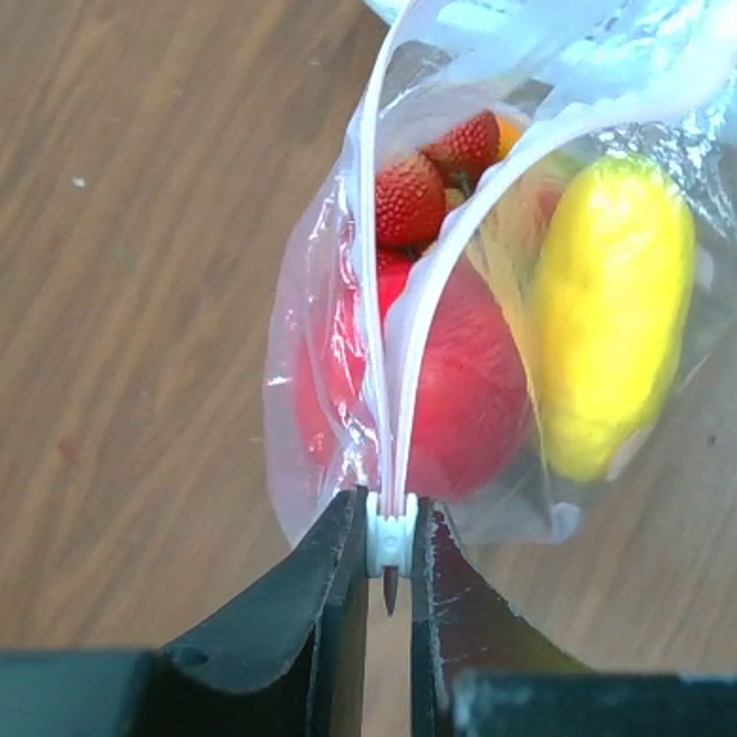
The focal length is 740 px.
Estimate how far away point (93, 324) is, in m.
0.469
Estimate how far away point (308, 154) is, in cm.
46.1
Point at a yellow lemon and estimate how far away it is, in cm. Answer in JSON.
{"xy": [611, 310], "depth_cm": 23.4}
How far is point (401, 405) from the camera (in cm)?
13.9
